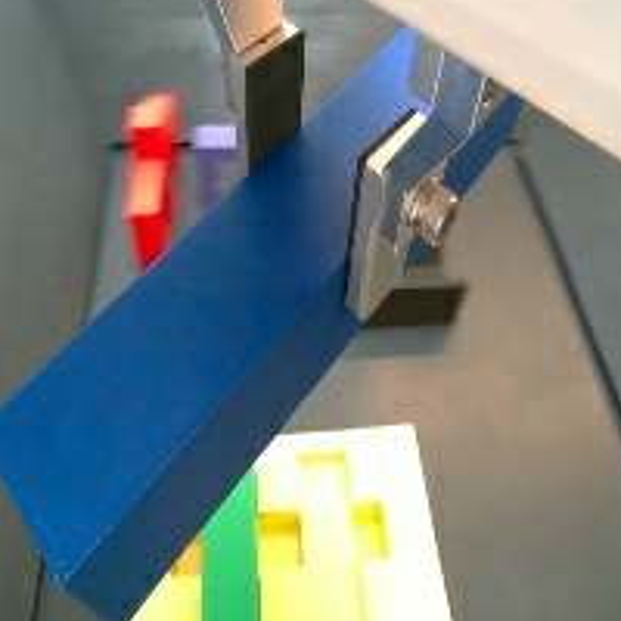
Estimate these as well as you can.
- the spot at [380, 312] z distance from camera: 0.505 meters
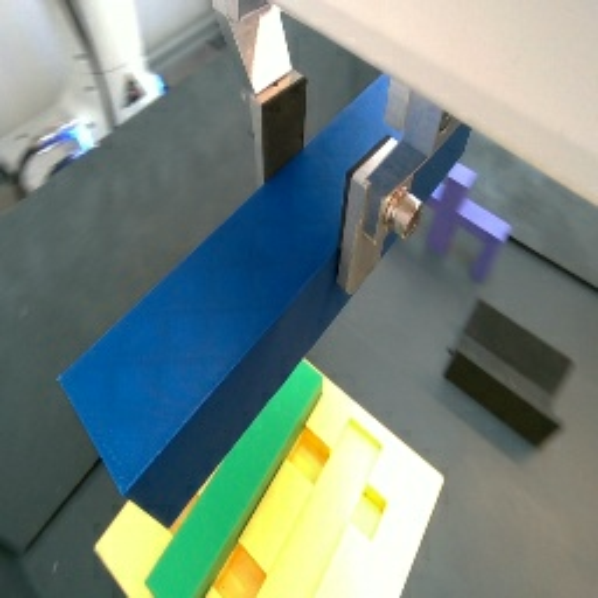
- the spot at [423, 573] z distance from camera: 0.360 meters
